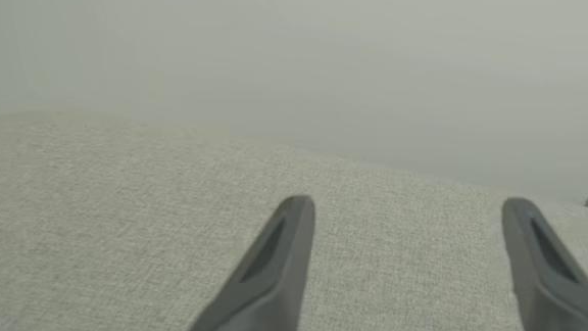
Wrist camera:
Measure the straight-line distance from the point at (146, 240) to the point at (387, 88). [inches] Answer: 16.8
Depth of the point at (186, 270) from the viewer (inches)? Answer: 10.4
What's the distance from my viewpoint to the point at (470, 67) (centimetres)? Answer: 59.2
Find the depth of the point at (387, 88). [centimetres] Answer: 63.9
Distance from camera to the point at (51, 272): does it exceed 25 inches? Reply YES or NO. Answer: NO
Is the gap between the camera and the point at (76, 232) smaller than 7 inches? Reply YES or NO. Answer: NO
